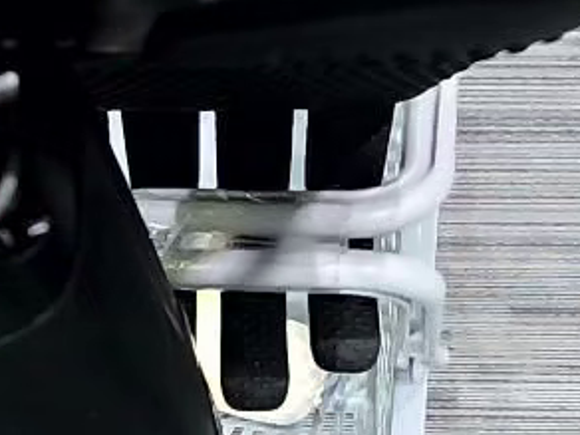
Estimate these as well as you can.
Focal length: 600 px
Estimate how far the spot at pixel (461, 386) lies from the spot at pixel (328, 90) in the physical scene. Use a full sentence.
A straight line from the spot at pixel (328, 90) to the spot at pixel (461, 386) would be 62.6 cm long.
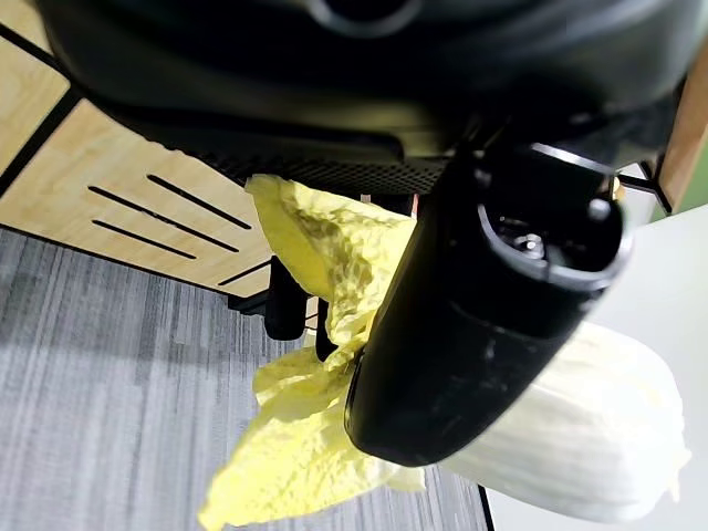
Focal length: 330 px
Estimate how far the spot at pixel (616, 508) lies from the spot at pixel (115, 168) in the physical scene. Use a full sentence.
A straight line from the spot at pixel (115, 168) to the spot at pixel (616, 508) would be 66.1 cm long.
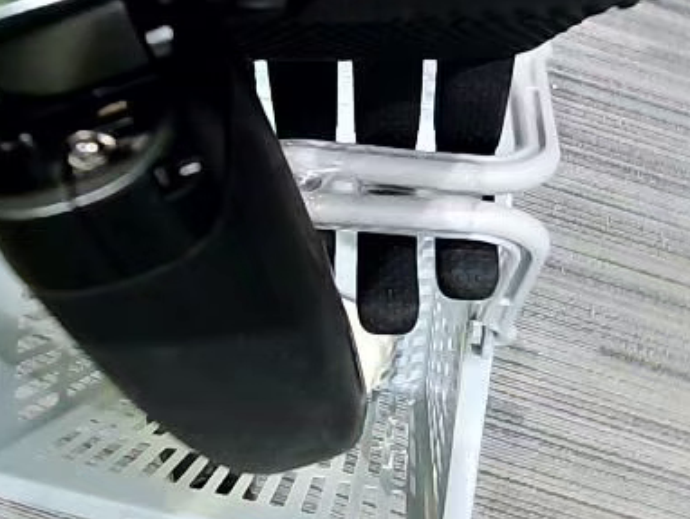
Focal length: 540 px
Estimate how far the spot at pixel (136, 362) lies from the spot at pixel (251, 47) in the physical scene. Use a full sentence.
A straight line from the spot at pixel (251, 47) to the spot at pixel (136, 362) would be 4.0 cm long.
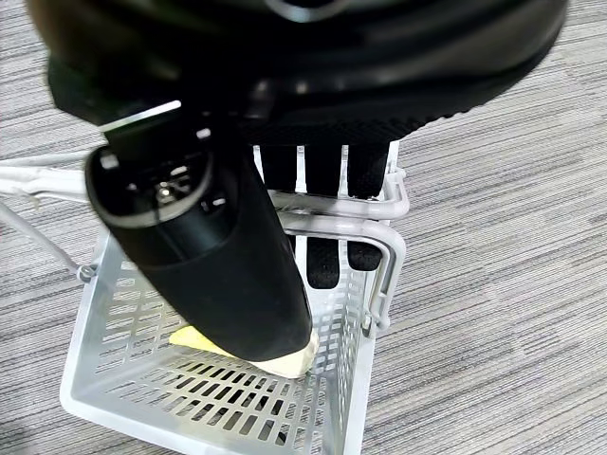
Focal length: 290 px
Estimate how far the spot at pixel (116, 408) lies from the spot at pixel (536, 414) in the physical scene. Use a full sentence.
A straight line from the spot at pixel (536, 414) to the spot at pixel (116, 408) would be 69.4 cm long.
